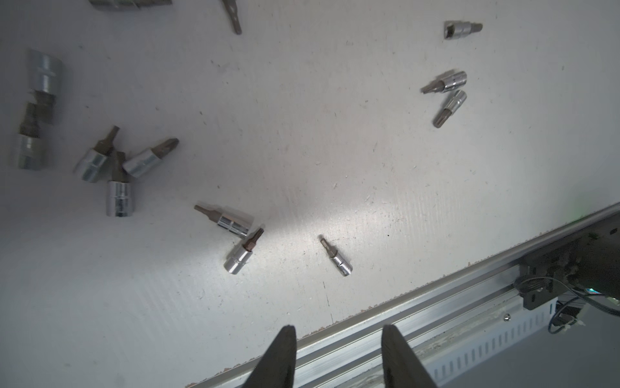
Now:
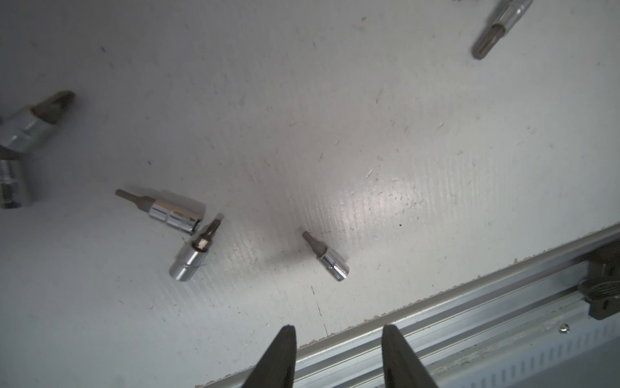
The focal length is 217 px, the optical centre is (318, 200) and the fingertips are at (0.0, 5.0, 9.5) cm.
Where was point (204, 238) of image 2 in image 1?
[252, 241]
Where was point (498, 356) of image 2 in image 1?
[461, 341]
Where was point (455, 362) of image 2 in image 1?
[429, 346]
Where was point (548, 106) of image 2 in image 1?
[482, 157]
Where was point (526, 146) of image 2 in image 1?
[470, 182]
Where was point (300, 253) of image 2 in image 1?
[317, 255]
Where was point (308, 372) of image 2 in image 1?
[316, 356]
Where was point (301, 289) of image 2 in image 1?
[315, 283]
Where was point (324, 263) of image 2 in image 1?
[334, 263]
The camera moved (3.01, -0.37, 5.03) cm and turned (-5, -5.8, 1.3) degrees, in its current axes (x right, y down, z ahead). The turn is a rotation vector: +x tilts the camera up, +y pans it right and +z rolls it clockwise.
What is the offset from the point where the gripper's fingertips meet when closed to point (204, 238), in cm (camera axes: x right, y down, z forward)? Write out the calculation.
Match in image 1: (252, 241)
Lens distortion: small
Without the rotation = (252, 241) rotated by (5, 5.8, -1.3) degrees = (277, 222)
Parallax in x = 277 - 204 = 73 px
Pixels from centre = 277 - 318 = -41 px
Depth = (focal length × move right - pixels from centre × move ahead) / parallax = (217 × 3.01 - (-41) × 5.03) / 73 = (653.17 - (-206.23)) / 73 = 859.4 / 73 = 11.8 cm
Right of the camera ≈ -6.2 cm
Down from the camera ≈ 1.9 cm
From the fingertips = (right, down, depth) - fingertips = (-6.2, 1.9, 11.8) - (0.0, 5.0, 9.5) = (-6.2, -3.1, 2.3) cm
Between the fingers? no
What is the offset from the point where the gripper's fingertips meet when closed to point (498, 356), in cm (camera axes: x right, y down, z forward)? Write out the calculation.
Match in image 1: (461, 341)
Lens distortion: small
Without the rotation = (461, 341) rotated by (5, 5.8, -1.3) degrees = (489, 321)
Parallax in y = 321 - 356 = -35 px
Pixels from centre = 321 - 200 = 121 px
Depth = (focal length × move down - pixels from centre × move ahead) / parallax = (217 × (-0.37) - 121 × 5.03) / (-35) = (-80.29 - 608.63) / (-35) = -688.92 / (-35) = 19.7 cm
Right of the camera ≈ 16.3 cm
Down from the camera ≈ 13.3 cm
From the fingertips = (right, down, depth) - fingertips = (16.3, 13.3, 19.7) - (0.0, 5.0, 9.5) = (16.3, 8.3, 10.2) cm
Between the fingers? no
